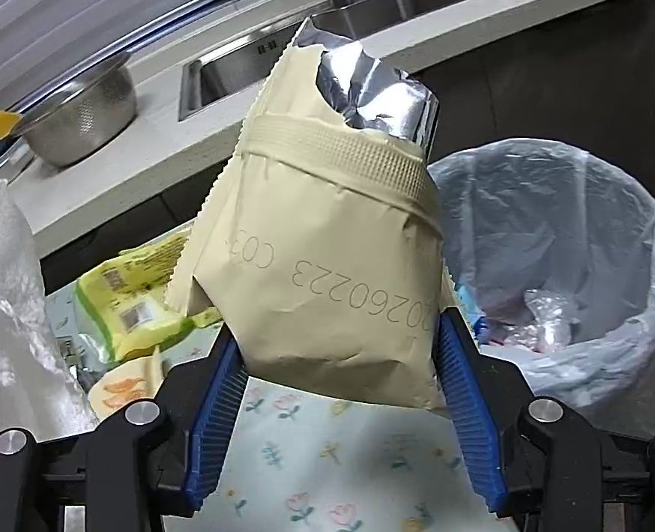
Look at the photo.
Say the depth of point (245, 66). Along the camera's viewing axis, point (245, 66) is 0.973 m out.
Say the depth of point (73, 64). Along the camera's viewing axis, point (73, 64) is 0.959 m out.
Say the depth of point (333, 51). Along the camera's viewing axis, point (333, 51) is 0.112 m out.
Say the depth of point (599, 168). Along the camera's viewing axis, point (599, 168) is 0.356 m out.
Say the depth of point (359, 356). Along the camera's viewing axis, point (359, 356) is 0.101 m out.
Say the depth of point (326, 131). Along the camera's viewing axis, point (326, 131) is 0.098 m out.
